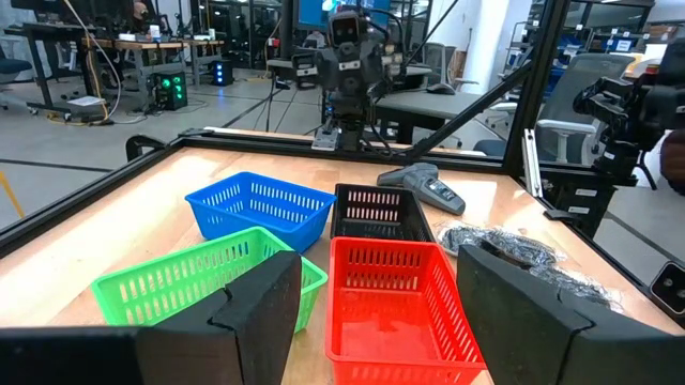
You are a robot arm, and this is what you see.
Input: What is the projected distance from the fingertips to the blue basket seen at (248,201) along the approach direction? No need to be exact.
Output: 0.38 m along the approach axis.
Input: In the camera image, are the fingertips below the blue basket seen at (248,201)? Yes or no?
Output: Yes.
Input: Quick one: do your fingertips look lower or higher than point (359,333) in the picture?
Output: In the picture, the fingertips appear higher than point (359,333).
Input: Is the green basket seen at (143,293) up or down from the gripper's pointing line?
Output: Move the gripper down.
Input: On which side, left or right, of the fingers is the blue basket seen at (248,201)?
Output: Left, as far as I can tell.
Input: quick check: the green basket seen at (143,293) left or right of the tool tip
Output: I'm going with left.
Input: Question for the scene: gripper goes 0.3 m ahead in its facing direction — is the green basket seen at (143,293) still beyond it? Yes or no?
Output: No
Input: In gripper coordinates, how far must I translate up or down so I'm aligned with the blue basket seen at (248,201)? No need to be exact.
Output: Move the gripper 0.13 m down.
